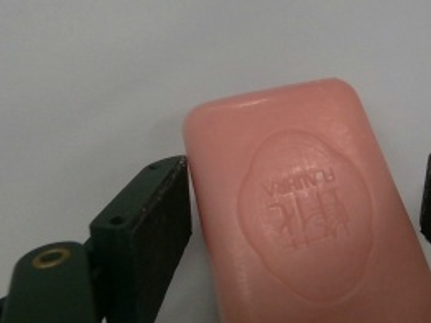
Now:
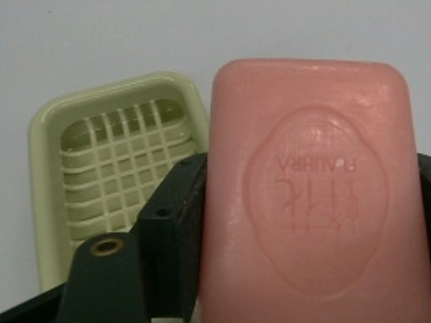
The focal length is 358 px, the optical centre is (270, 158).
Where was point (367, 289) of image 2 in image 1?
moved
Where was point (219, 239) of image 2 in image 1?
moved
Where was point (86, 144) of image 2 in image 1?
out of view
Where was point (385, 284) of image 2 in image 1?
moved
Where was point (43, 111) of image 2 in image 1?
out of view
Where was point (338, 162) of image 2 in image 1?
moved
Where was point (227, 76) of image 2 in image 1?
moved
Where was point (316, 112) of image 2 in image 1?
moved
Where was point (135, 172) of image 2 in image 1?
out of view
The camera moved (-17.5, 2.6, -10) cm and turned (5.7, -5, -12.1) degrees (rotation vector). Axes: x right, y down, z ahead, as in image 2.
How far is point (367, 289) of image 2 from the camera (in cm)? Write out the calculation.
Same point in image 1: it moved, so can't triangulate
Depth ≈ 7.3 cm
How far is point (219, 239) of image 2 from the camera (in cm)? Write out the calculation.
Same point in image 1: it moved, so can't triangulate
Depth ≈ 7.6 cm
